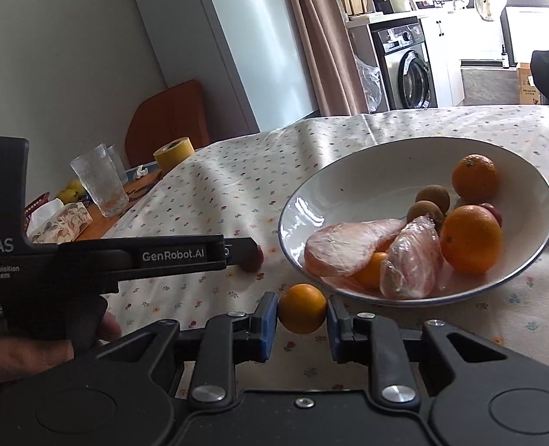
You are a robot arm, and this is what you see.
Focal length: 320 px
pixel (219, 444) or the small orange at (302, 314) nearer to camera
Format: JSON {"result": "pixel (219, 444)"}
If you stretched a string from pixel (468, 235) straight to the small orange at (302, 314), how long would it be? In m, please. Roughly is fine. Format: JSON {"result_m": 0.11}
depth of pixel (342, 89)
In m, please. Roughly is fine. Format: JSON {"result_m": 1.21}
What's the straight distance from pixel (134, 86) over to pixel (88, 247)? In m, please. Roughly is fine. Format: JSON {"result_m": 1.40}
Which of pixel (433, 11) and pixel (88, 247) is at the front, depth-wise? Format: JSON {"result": "pixel (88, 247)"}
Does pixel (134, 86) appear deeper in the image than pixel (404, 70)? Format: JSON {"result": false}
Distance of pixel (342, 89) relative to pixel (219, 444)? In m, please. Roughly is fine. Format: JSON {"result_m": 1.34}
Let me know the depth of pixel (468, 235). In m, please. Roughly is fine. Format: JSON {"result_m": 0.16}
